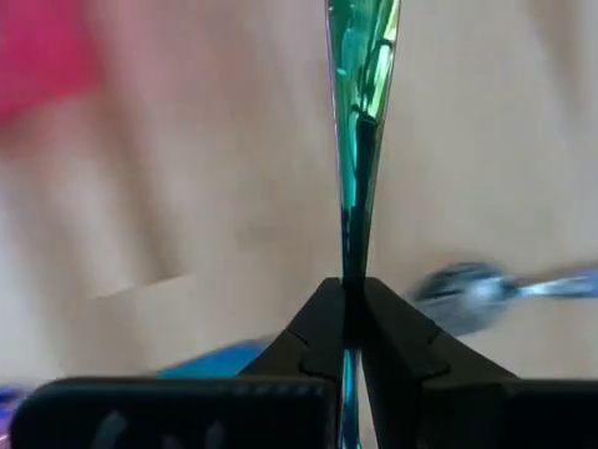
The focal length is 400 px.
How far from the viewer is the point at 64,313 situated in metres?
0.22

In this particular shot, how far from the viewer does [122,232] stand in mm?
207

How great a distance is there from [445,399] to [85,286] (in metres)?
0.21

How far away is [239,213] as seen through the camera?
7.82 inches

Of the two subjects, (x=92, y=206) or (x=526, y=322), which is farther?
(x=92, y=206)

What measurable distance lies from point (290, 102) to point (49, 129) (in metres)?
0.12

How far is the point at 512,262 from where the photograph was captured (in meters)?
0.18

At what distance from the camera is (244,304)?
0.664ft

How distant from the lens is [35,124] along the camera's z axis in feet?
0.68

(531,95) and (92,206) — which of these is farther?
(92,206)

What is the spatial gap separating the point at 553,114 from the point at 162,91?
18.2 centimetres

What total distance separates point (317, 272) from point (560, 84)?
13.9 cm

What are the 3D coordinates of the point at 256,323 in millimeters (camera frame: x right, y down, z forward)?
(-21, 50, 202)

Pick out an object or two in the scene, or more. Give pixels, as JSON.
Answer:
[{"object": "slim iridescent green spoon", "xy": [355, 125]}]

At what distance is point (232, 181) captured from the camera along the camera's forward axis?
198mm

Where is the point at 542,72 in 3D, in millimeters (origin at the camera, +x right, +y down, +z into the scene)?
(109, -68, 174)

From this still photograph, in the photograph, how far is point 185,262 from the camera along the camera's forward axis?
0.671 feet

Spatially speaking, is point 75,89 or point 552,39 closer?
point 552,39
